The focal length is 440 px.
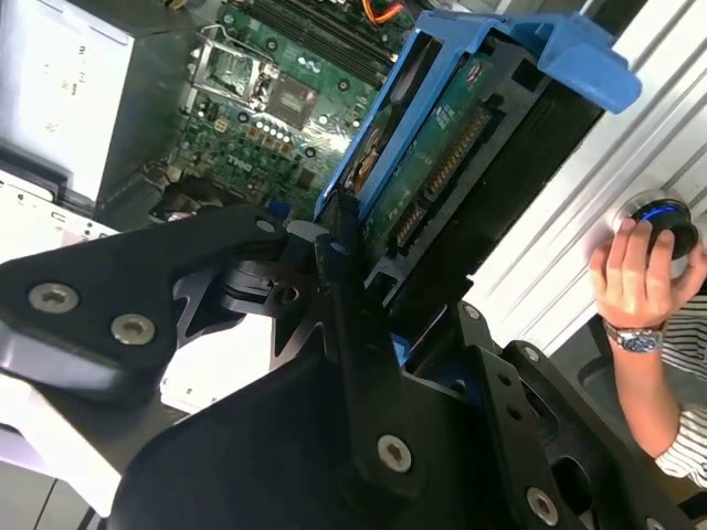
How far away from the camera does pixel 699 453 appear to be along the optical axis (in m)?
0.606

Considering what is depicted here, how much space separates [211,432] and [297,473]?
1.4cm

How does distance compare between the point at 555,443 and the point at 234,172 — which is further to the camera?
the point at 234,172

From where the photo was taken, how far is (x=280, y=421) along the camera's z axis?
68 mm

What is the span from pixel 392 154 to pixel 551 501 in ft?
0.362

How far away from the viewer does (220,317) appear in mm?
105

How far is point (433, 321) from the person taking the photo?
4.98 inches

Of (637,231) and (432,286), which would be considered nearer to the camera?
(432,286)

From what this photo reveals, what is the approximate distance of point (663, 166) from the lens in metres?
0.458

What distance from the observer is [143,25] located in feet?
0.991

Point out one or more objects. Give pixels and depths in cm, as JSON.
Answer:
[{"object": "round button", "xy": [665, 215], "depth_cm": 44.8}]

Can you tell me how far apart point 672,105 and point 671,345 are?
0.567 m

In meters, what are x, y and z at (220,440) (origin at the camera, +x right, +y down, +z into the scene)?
(-0.018, 0.025, 0.061)

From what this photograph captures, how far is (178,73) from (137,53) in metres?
0.094

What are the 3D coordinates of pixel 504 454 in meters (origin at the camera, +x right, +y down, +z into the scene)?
(0.026, 0.032, 0.073)

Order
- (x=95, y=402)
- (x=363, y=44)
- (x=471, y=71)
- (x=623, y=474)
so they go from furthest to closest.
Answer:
(x=363, y=44), (x=471, y=71), (x=623, y=474), (x=95, y=402)

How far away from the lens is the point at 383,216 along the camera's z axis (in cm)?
13.4

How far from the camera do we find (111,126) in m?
0.306
